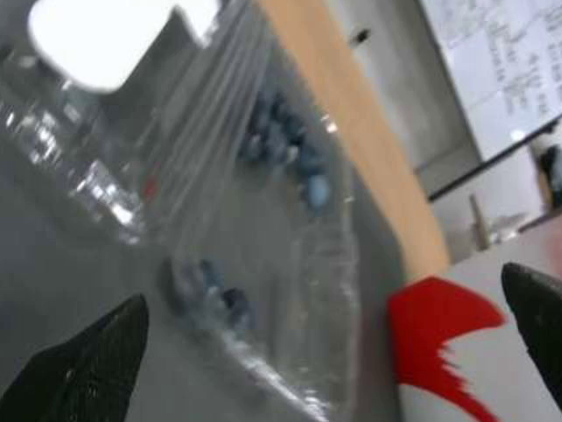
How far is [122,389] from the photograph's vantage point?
0.338ft

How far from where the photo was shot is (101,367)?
9.3 centimetres

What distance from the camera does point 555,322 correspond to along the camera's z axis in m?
0.093

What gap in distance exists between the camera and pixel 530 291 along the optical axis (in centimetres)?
10.3

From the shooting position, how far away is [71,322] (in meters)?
0.143

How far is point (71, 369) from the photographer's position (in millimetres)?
85

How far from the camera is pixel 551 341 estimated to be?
0.310 ft
